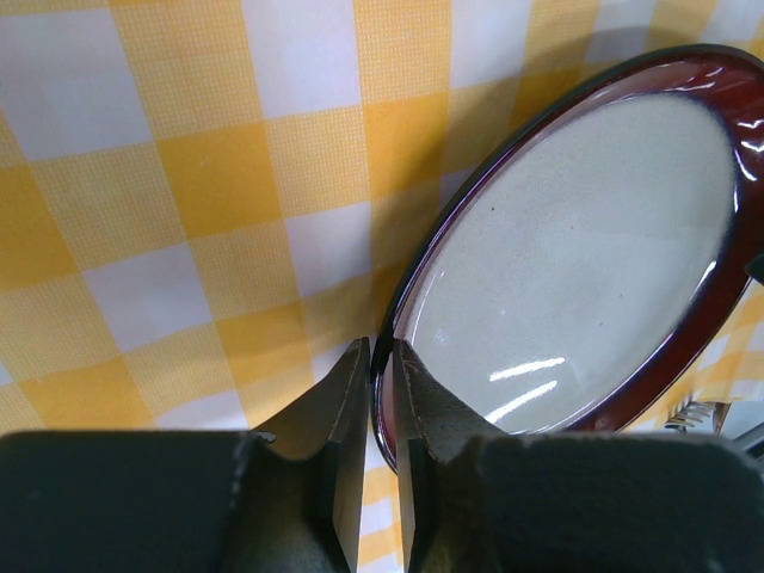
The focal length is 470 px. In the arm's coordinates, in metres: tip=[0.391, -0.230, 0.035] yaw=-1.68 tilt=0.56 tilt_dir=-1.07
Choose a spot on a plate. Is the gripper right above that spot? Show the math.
Plate: pixel (579, 271)
Where the gripper would land: (364, 328)
Offset right in the image ≈ 0.085 m
Offset up in the image ≈ 0.005 m
Image right, in the arm's axes = (cos(yaw), sin(yaw)) = (cos(-1.68), sin(-1.68)) = (-0.109, -0.994)
Image up, in the arm's axes = (-sin(yaw), cos(yaw)) = (0.994, -0.109)
Move = offset right × image right + offset up × image up = 0.085 × (-0.109, -0.994) + 0.005 × (0.994, -0.109) = (-0.004, -0.085) m
Target = tip + move = (0.391, -0.230) + (-0.004, -0.085) = (0.387, -0.315) m
Length of the move = √((-0.004)² + (-0.085)²) = 0.085 m
Lined up (within 0.02 m)? 0.085 ≥ 0.02, so no
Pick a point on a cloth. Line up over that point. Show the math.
Cloth: pixel (227, 170)
Where the gripper would land: (364, 328)
Offset right in the image ≈ -0.036 m
Offset up in the image ≈ 0.059 m
Image right, in the arm's axes = (cos(yaw), sin(yaw)) = (cos(-1.68), sin(-1.68)) = (-0.109, -0.994)
Image up, in the arm's axes = (-sin(yaw), cos(yaw)) = (0.994, -0.109)
Move = offset right × image right + offset up × image up = -0.036 × (-0.109, -0.994) + 0.059 × (0.994, -0.109) = (0.063, 0.029) m
Target = tip + move = (0.391, -0.230) + (0.063, 0.029) = (0.454, -0.201) m
Length of the move = √(0.063² + 0.029²) = 0.069 m
Lined up before moving (within 0.02 m)? 0.069 ≥ 0.02, so no
